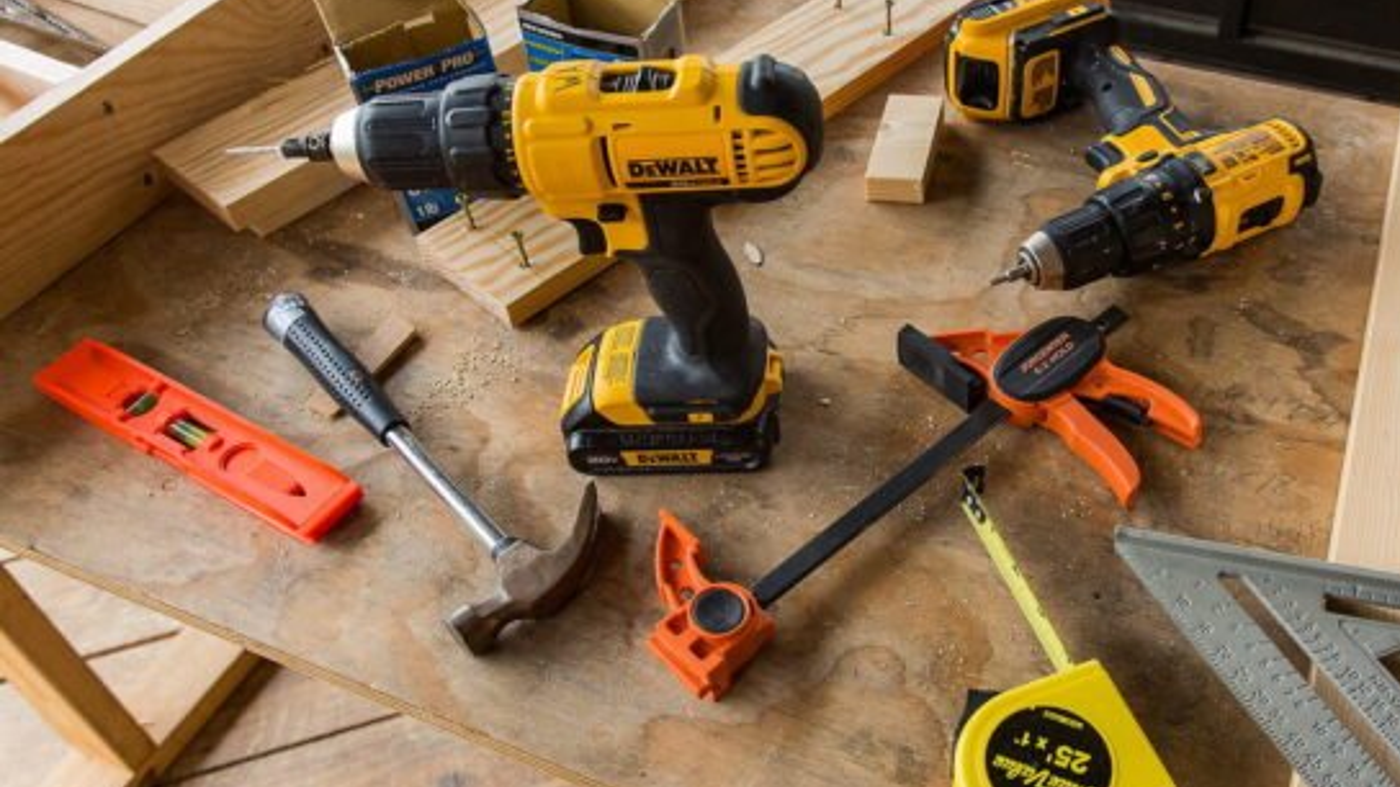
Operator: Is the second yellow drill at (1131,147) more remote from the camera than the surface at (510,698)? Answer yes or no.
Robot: yes
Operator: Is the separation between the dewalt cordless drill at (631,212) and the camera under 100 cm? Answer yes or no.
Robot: yes
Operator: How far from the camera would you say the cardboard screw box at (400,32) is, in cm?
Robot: Estimated at 91.5 cm.
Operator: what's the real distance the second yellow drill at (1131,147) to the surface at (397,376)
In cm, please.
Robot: Estimated: 39.3 cm.
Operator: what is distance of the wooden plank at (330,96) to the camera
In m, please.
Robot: I'd say 1.036 m.
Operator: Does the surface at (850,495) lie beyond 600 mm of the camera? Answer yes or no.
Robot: yes
